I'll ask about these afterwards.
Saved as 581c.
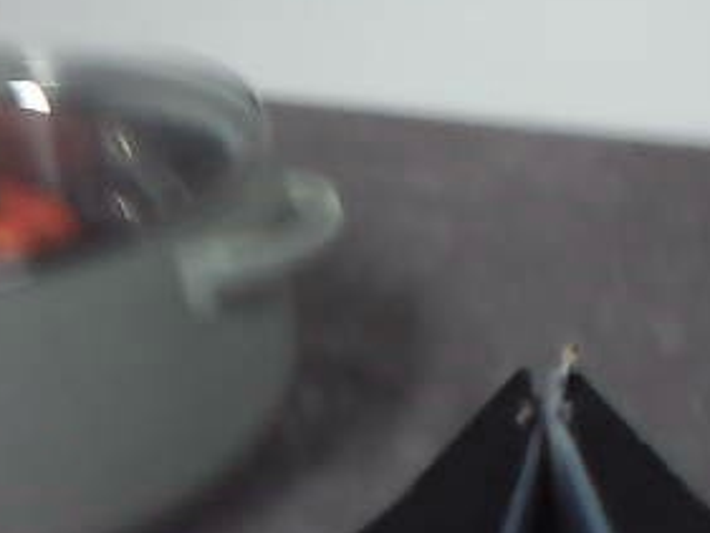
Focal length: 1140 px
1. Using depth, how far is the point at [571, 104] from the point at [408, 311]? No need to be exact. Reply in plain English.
Looks like 296 millimetres.
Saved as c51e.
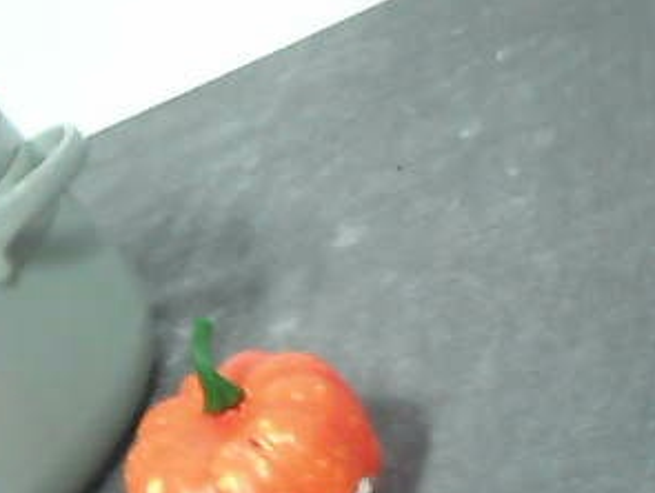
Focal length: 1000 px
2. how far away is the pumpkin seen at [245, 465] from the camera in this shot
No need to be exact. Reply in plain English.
Close to 290 millimetres.
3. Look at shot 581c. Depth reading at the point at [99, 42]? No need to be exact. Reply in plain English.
Maybe 971 millimetres.
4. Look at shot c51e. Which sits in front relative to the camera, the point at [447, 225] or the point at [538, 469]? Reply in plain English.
That's the point at [538, 469].
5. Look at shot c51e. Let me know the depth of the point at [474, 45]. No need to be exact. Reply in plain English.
That's 608 millimetres.
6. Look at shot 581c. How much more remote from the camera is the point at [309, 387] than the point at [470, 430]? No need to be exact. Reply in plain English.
Depth difference is 432 millimetres.
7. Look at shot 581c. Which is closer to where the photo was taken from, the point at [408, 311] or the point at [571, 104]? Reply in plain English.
The point at [408, 311], I think.
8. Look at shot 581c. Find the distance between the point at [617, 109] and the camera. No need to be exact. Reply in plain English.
It's about 812 millimetres away.
